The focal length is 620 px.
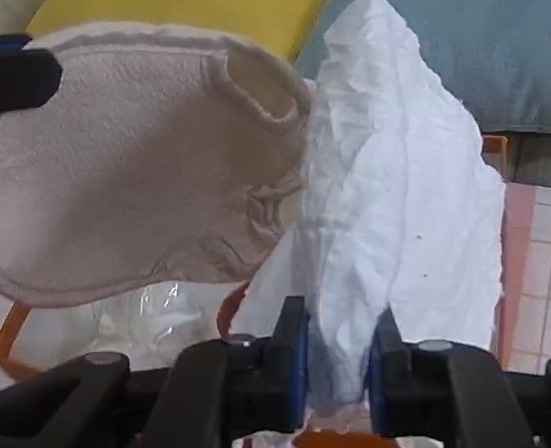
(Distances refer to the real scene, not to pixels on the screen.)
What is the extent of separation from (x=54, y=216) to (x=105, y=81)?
0.184 feet

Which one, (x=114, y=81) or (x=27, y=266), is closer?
(x=114, y=81)

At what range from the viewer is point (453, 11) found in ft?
1.737

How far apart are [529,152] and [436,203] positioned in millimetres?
458

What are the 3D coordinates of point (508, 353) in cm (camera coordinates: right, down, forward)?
(16.2, 9.4, 41.4)

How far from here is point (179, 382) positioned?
0.083 metres

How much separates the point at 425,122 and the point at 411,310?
4.6 cm

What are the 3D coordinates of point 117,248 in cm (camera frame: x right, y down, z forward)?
(-6.4, 1.1, 24.8)

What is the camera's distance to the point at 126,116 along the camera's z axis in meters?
0.214

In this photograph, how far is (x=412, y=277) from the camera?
12.8 cm

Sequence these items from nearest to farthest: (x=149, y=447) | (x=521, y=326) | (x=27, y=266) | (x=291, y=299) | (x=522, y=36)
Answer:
1. (x=149, y=447)
2. (x=291, y=299)
3. (x=27, y=266)
4. (x=521, y=326)
5. (x=522, y=36)

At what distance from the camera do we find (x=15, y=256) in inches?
8.68

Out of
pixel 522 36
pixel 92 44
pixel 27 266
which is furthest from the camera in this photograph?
pixel 522 36

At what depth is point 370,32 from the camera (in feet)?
0.474

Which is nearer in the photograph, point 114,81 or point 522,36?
point 114,81

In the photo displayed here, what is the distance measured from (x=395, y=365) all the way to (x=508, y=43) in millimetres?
473

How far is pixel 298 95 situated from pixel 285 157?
2.8cm

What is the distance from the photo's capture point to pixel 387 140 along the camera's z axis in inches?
5.13

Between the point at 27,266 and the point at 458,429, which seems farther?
the point at 27,266

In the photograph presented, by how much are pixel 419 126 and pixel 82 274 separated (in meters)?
0.157

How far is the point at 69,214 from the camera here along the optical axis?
227mm

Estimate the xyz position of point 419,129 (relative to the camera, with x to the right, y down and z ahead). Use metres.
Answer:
(0.033, -0.022, 0.142)

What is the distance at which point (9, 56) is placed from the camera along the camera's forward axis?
169 mm
